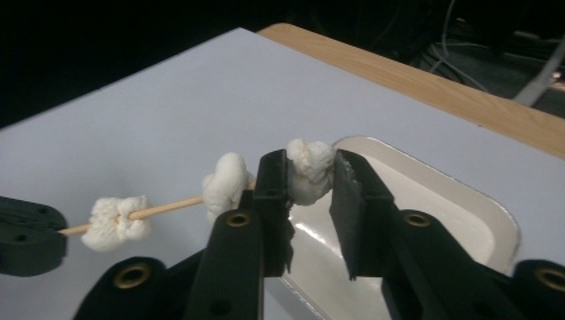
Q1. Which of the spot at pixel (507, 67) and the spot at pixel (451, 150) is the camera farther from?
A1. It would be the spot at pixel (507, 67).

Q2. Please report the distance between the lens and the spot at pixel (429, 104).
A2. Roughly 357mm from the viewpoint.

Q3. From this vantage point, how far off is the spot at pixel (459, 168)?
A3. Looks like 260mm.

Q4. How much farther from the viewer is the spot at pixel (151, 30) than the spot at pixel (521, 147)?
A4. Depth difference is 265mm.

